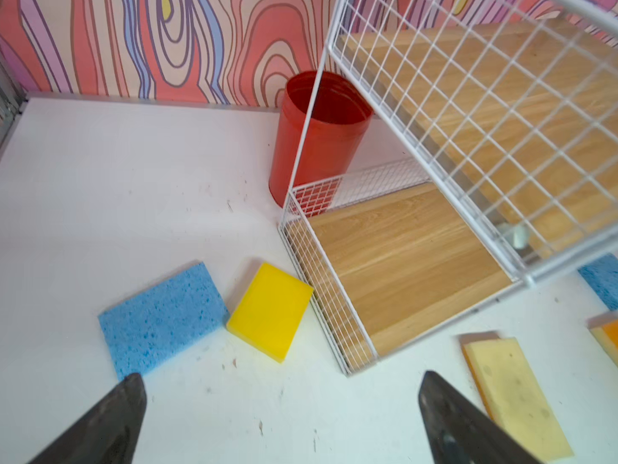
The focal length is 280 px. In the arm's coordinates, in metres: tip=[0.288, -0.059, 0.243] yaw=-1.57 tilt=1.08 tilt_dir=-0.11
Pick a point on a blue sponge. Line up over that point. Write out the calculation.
Blue sponge: at (150, 327)
Going straight down, the gripper lands at: (232, 425)
Gap right in the picture ≈ -0.094 m
Gap up in the picture ≈ 0.082 m
Picture right, in the arm's axes = (cos(yaw), sin(yaw)) = (cos(-1.57), sin(-1.57)) = (0.001, -1.000)
Picture up, in the arm's axes = (-sin(yaw), cos(yaw)) = (1.000, 0.001)
Move = gap right × picture right + gap up × picture up = -0.094 × (0.001, -1.000) + 0.082 × (1.000, 0.001) = (0.082, 0.094) m
Goal = tip + move = (0.288, -0.059) + (0.082, 0.094) = (0.370, 0.035) m
Distance to move = √(0.082² + 0.094²) = 0.125 m
Already lined up (within 0.02 m)? 0.125 ≥ 0.02, so no
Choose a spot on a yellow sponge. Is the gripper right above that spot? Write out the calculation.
Yellow sponge: at (266, 318)
Going straight down, the gripper lands at: (232, 425)
Gap right in the picture ≈ 0.029 m
Gap up in the picture ≈ 0.093 m
Picture right, in the arm's axes = (cos(yaw), sin(yaw)) = (cos(-1.57), sin(-1.57)) = (0.001, -1.000)
Picture up, in the arm's axes = (-sin(yaw), cos(yaw)) = (1.000, 0.001)
Move = gap right × picture right + gap up × picture up = 0.029 × (0.001, -1.000) + 0.093 × (1.000, 0.001) = (0.093, -0.029) m
Goal = tip + move = (0.288, -0.059) + (0.093, -0.029) = (0.381, -0.088) m
Distance to move = √(0.093² + (-0.029)²) = 0.097 m
Lined up (within 0.02 m)? 0.097 ≥ 0.02, so no
